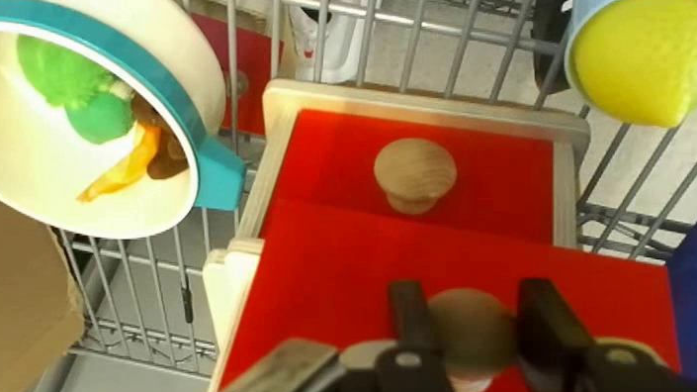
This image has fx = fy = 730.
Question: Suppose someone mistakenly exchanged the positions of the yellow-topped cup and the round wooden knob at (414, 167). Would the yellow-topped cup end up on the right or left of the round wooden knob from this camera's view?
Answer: left

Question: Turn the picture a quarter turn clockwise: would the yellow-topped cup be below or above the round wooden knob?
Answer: below

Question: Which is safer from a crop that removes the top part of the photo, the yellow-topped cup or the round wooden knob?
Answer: the round wooden knob

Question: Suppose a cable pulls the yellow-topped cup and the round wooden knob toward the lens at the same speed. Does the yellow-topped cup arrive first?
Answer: yes

